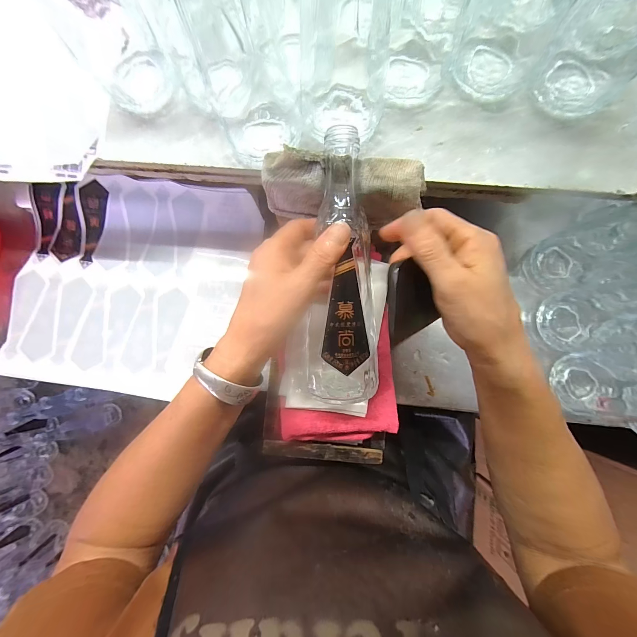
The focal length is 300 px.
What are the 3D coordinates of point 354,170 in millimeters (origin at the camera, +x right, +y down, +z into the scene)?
(28, -114, 229)

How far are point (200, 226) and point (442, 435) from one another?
437 mm

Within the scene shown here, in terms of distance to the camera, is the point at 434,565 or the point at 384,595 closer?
the point at 384,595

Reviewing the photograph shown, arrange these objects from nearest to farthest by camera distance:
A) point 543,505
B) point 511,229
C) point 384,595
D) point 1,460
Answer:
point 384,595
point 543,505
point 511,229
point 1,460

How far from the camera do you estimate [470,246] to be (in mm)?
201

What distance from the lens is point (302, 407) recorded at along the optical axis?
0.914 ft

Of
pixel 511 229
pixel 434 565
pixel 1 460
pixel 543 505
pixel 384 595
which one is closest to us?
pixel 384 595

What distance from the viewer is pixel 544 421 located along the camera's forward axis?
0.205 metres

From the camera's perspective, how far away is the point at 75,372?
35.7cm

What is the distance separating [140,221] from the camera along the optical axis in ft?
1.246

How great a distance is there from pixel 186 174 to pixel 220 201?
0.083 meters

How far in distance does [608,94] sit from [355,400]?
1.066ft

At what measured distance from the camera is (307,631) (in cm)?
16.6

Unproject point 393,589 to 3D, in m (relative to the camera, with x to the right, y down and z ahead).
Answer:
(0.048, 0.173, 0.190)

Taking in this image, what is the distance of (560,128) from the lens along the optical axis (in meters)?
0.251

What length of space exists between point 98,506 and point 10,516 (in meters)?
1.007

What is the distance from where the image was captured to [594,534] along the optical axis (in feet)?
0.732

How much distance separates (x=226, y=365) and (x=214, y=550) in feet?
0.446

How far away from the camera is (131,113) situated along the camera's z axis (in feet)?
0.887

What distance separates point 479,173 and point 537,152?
0.175 feet

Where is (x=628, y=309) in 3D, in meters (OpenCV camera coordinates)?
(0.328, -0.010, 0.316)

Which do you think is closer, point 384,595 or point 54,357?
point 384,595

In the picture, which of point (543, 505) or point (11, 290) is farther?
point (11, 290)
